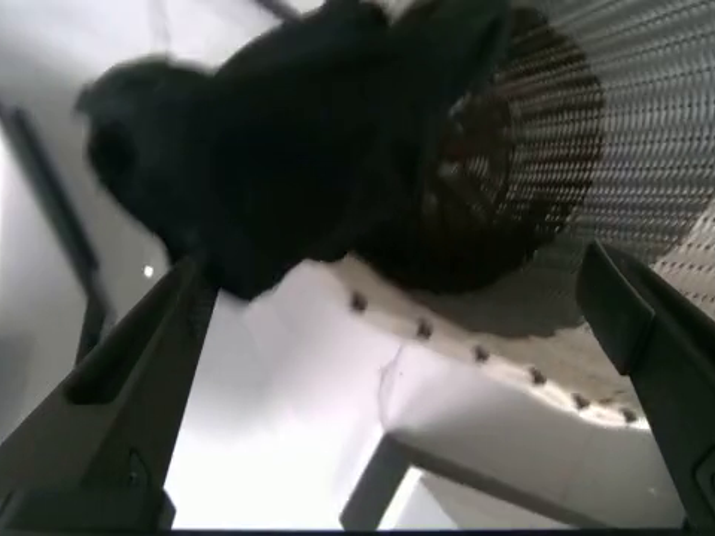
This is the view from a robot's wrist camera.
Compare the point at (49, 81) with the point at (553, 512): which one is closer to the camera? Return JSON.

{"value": "point at (49, 81)"}

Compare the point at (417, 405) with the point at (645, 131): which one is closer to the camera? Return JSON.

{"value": "point at (645, 131)"}

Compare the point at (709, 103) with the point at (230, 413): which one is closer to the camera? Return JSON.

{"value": "point at (709, 103)"}

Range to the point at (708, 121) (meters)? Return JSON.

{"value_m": 0.485}

